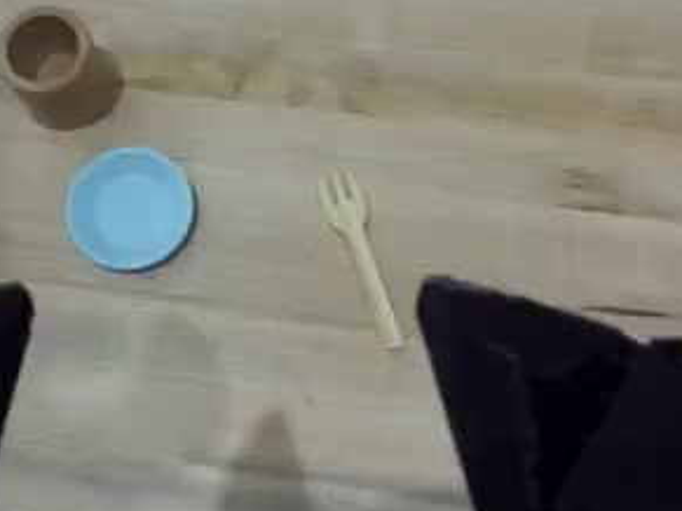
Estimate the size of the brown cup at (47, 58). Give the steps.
Physical span ≈ 7.9 cm
Edges: (15, 19), (99, 119)
Apparent span = sqrt((99 - 15)^2 + (119 - 19)^2) = 131 px
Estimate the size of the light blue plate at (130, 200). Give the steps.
Physical span ≈ 7.7 cm
Edges: (85, 254), (175, 164)
Apparent span = sqrt((175 - 85)^2 + (254 - 164)^2) = 127 px
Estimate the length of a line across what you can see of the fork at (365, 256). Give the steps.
Physical span ≈ 11.2 cm
Edges: (332, 173), (401, 345)
Apparent span = sqrt((401 - 332)^2 + (345 - 173)^2) = 185 px
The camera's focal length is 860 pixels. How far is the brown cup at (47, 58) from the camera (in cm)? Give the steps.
Depth = focal length * physical span / apparent span = 860 * 7.9 / 131 = 51.9 cm
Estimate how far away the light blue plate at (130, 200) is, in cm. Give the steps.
Depth = focal length * physical span / apparent span = 860 * 7.7 / 127 = 52.1 cm
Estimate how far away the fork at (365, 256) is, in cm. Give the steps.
Depth = focal length * physical span / apparent span = 860 * 11.2 / 185 = 52.1 cm
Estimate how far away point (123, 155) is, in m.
0.534
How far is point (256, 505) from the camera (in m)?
0.479
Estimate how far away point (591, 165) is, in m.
0.514
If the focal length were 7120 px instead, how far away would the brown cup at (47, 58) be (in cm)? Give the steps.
Depth = focal length * physical span / apparent span = 7120 * 7.9 / 131 = 429.4 cm
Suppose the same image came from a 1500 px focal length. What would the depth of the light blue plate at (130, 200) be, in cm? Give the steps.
Depth = focal length * physical span / apparent span = 1500 * 7.7 / 127 = 90.9 cm
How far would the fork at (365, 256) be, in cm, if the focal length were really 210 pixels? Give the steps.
Depth = focal length * physical span / apparent span = 210 * 11.2 / 185 = 12.7 cm
